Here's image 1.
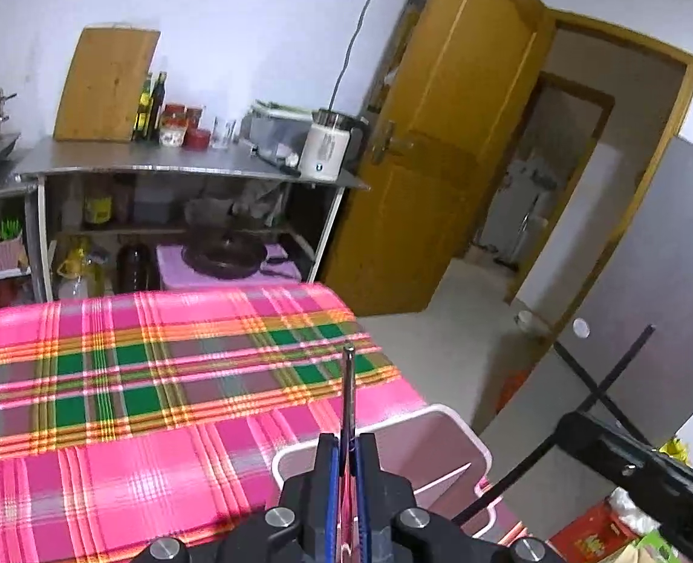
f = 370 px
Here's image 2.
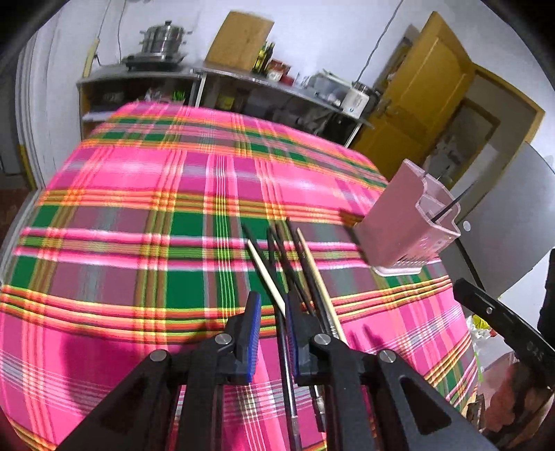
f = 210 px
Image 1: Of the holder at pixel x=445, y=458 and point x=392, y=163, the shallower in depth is the holder at pixel x=445, y=458.
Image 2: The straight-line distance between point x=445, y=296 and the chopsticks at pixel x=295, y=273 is 34.8 cm.
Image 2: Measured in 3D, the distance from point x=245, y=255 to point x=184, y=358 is 15.8 cm.
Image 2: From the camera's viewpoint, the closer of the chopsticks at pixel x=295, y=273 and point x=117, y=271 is point x=117, y=271.
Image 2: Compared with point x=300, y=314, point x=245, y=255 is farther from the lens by 12.6 cm.
